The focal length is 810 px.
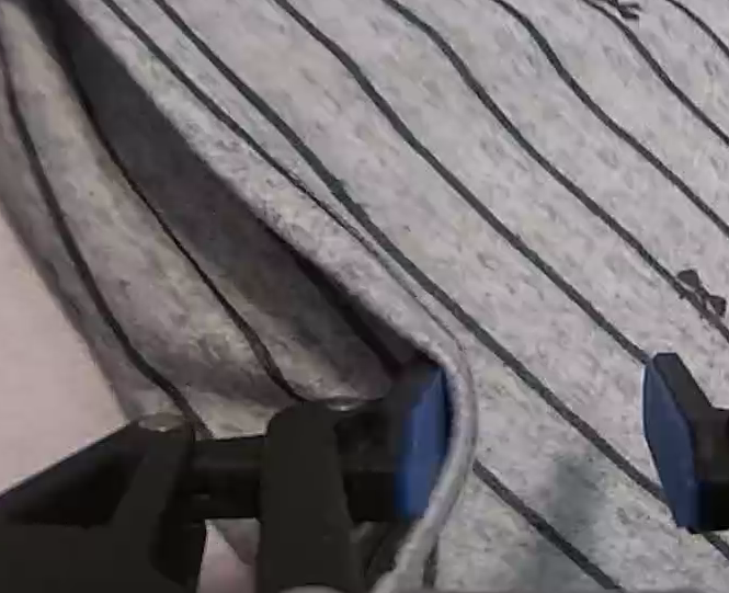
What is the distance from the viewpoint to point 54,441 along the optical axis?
197 mm

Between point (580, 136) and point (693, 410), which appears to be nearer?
point (693, 410)

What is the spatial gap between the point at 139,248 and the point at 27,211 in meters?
0.04

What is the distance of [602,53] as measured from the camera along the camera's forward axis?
247 millimetres

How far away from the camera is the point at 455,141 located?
0.23 m

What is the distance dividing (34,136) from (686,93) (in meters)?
0.20

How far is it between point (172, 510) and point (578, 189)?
17.9 cm

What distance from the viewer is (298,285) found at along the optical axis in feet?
0.57

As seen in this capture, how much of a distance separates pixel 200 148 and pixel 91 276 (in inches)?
1.85

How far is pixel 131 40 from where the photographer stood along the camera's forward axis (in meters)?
0.19

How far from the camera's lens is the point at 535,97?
0.24 m

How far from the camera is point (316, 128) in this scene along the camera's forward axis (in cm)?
21.4

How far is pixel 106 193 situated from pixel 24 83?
41mm

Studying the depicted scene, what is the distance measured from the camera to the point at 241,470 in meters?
0.09

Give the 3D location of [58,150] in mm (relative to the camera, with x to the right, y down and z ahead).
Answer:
(-80, -34, 197)

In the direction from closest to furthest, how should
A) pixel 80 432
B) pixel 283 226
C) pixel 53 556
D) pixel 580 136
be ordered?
pixel 53 556, pixel 283 226, pixel 80 432, pixel 580 136

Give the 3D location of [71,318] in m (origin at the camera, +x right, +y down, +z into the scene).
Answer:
(-0.078, 0.008, 0.206)

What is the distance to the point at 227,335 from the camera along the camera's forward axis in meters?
0.17

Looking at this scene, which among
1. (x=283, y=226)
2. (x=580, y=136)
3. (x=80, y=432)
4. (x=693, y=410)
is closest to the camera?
(x=693, y=410)

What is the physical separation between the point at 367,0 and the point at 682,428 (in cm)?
17.8

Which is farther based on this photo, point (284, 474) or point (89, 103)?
point (89, 103)

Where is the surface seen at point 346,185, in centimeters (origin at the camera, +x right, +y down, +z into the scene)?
(-0.5, -2.8, 21.1)

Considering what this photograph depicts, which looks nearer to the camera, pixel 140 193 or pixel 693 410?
pixel 693 410
